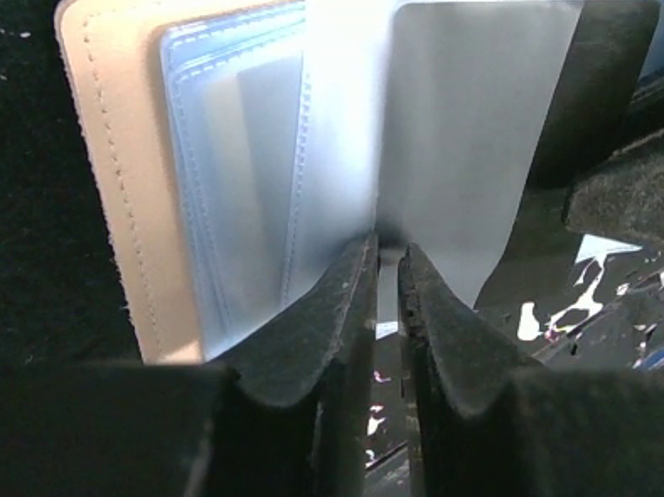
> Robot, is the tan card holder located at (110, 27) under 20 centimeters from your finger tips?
Yes
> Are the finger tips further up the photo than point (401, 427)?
Yes
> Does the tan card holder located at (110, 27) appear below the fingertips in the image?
No
